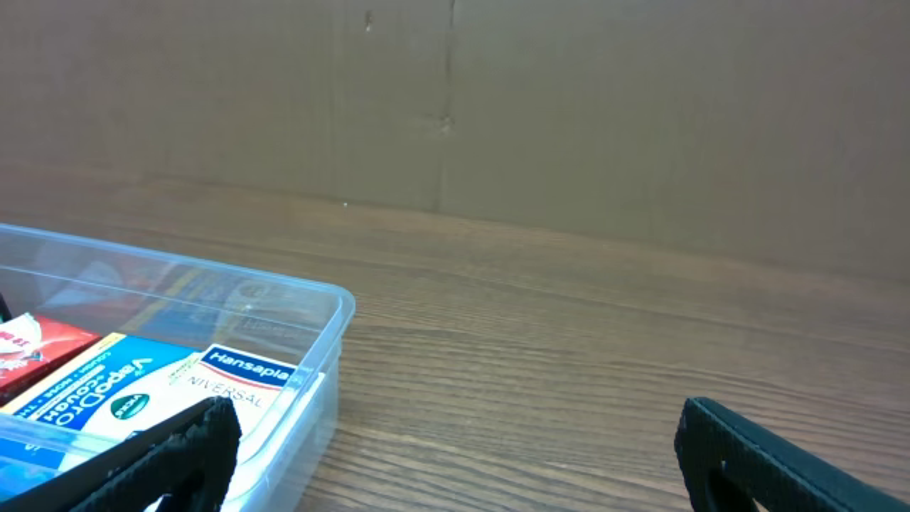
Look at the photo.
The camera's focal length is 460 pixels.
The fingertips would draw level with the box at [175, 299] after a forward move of 20 centimetres.
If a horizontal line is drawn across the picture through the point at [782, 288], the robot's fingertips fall below it.
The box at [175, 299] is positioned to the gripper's left.
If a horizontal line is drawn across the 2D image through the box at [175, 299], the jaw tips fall below it.
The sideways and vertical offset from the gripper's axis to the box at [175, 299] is 19 centimetres to the left and 9 centimetres down.
